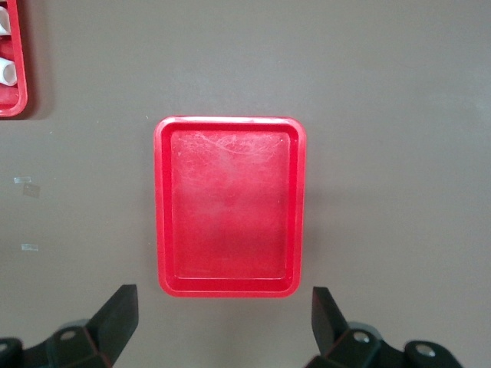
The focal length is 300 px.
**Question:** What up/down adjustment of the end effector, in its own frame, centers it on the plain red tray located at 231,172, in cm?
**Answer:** up 3.7 centimeters

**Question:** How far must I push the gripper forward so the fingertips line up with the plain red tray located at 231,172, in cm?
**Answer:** 39.4 centimeters

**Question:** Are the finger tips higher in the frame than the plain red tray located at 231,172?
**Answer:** no

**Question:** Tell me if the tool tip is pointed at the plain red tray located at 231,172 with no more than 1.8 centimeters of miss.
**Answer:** no

